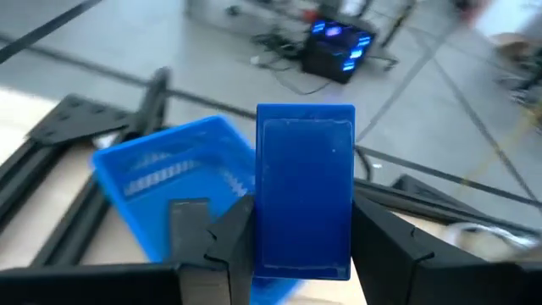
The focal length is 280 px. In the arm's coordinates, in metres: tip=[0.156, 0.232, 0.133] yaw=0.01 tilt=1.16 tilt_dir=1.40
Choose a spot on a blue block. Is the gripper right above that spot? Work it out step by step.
Blue block: at (305, 191)
Where the gripper would land: (298, 203)
Error right in the picture ≈ -0.005 m (measured parallel to the ground, though from here the point appears right of the landing spot)
Error up in the picture ≈ -0.007 m (measured parallel to the ground, though from here the point appears above the landing spot)
Picture right, in the arm's axes = (cos(yaw), sin(yaw)) = (cos(0.01), sin(0.01)) = (1.000, 0.010)
Picture up, in the arm's axes = (-sin(yaw), cos(yaw)) = (-0.010, 1.000)
Move = error right · picture right + error up · picture up = -0.005 · (1.000, 0.010) + (-0.007) · (-0.010, 1.000) = (-0.005, -0.007) m
New position = tip + move = (0.156, 0.232) + (-0.005, -0.007) = (0.151, 0.225) m
Length of the move = √((-0.005)² + (-0.007)²) = 0.009 m
Lined up (within 0.02 m)? 0.009 < 0.02, so yes
